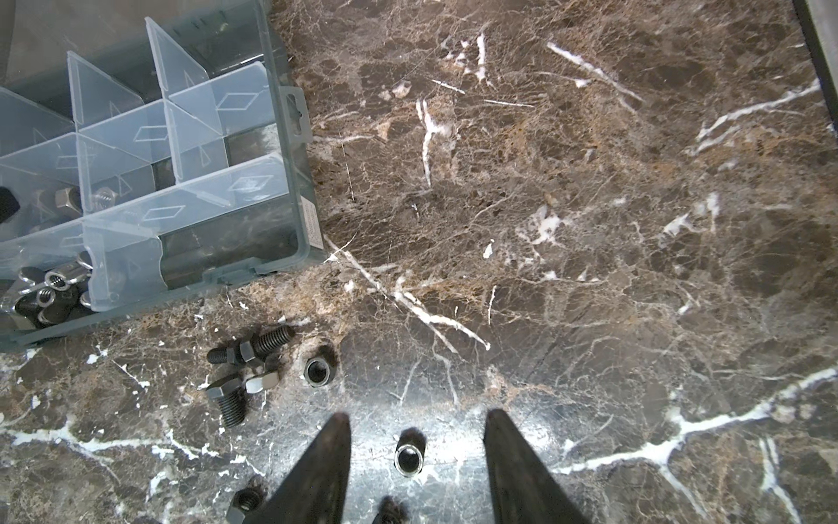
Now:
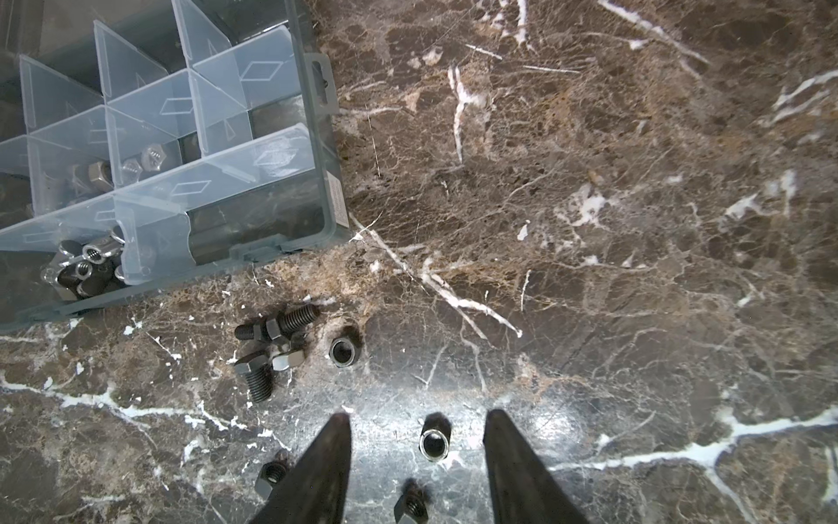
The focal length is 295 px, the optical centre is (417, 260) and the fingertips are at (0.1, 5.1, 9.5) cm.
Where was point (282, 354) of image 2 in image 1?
[256, 376]
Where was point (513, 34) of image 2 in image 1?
[474, 71]
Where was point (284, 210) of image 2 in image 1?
[259, 233]
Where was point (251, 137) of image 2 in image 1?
[226, 164]
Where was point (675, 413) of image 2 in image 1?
[631, 415]
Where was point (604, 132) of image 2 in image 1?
[556, 159]
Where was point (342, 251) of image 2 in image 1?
[317, 272]
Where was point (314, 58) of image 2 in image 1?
[289, 91]
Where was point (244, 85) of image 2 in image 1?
[220, 114]
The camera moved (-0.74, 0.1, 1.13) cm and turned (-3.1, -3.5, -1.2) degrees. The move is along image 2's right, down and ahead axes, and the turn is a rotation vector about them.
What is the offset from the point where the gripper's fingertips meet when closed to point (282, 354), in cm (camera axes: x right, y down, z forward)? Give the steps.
In image 1: (256, 376)
Lens distortion: small
Without the rotation = (256, 376) rotated by (3.1, 3.5, 1.2) degrees = (279, 352)
Disparity in x = 279 - 282 = -3 px, too small to triangulate
Depth by eye ≈ 22.7 cm
Right of the camera ≈ -10.4 cm
Down from the camera ≈ 6.8 cm
From the fingertips = (right, down, depth) - fingertips = (-10.4, 6.8, 22.7) - (0.1, 5.1, 9.5) = (-10.5, 1.7, 13.2) cm
Between the fingers? no
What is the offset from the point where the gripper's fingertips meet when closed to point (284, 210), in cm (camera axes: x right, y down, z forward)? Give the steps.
In image 1: (259, 233)
Lens distortion: small
Without the rotation = (259, 233) rotated by (3.1, 3.5, 1.2) degrees = (281, 215)
Disparity in y = 215 - 210 = 5 px, too small to triangulate
Depth by eye ≈ 24.6 cm
Right of the camera ≈ -11.1 cm
Down from the camera ≈ -3.9 cm
From the fingertips = (right, down, depth) - fingertips = (-11.1, -3.9, 24.6) - (0.1, 5.1, 9.5) = (-11.2, -9.0, 15.1) cm
Between the fingers? no
